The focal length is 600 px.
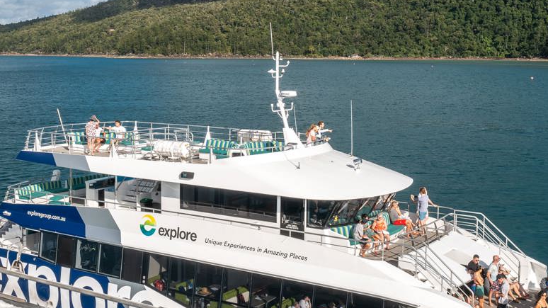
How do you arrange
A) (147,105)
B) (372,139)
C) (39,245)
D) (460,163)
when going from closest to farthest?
(39,245) < (460,163) < (372,139) < (147,105)

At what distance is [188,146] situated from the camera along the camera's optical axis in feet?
50.9

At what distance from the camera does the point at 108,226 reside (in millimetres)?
15477

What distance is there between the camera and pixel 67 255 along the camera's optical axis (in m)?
16.2

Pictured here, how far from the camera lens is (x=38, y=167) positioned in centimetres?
3244

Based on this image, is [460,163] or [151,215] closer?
[151,215]

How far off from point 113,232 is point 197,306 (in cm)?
295

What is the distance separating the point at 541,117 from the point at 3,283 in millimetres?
49654

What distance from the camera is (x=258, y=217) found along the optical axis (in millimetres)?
14282

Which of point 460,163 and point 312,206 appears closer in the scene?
point 312,206

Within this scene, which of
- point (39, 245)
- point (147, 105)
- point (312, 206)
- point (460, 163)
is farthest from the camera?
point (147, 105)

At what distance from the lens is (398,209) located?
1526 cm

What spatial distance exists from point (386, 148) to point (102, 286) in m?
27.8

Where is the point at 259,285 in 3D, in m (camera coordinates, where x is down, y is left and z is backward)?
(3.07, 0.36, -14.03)

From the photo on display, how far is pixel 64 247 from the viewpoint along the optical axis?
16.2 metres

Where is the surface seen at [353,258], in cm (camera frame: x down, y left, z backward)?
(226, -169, -1322)

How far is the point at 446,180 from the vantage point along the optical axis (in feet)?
107

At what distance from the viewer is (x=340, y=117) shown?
53866mm

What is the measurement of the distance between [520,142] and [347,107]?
20.2 meters

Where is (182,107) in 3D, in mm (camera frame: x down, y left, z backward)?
(-4778, 9443, -61170)

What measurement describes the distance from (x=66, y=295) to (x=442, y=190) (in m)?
20.1

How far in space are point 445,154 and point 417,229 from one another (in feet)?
81.1

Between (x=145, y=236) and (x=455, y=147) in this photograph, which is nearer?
(x=145, y=236)
